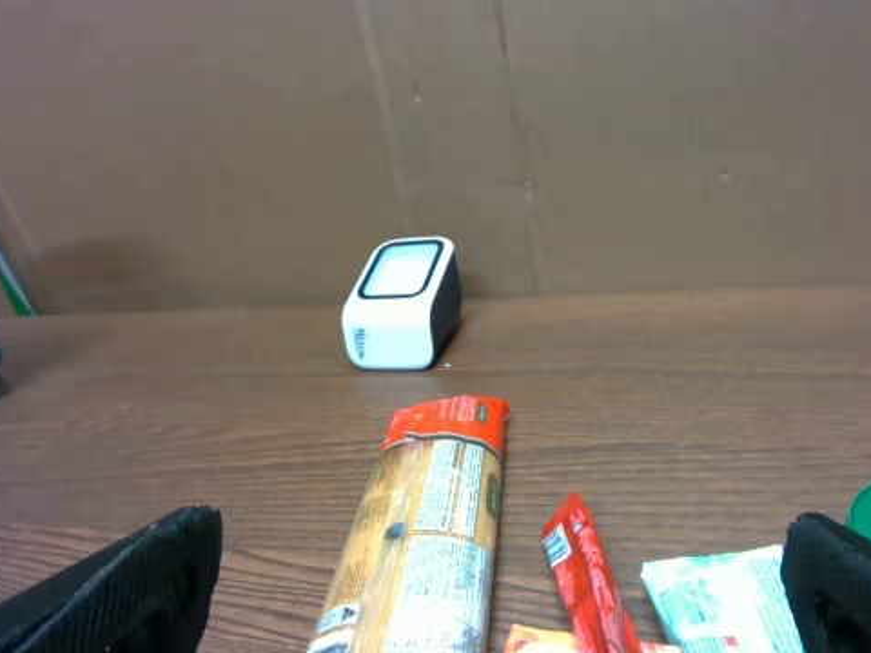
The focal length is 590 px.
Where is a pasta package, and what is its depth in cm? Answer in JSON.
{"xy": [407, 601], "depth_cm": 26.8}
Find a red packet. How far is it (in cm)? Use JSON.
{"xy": [601, 619], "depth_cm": 24.7}
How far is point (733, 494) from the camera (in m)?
0.34
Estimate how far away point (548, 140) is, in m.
0.58
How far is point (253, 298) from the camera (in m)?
0.78
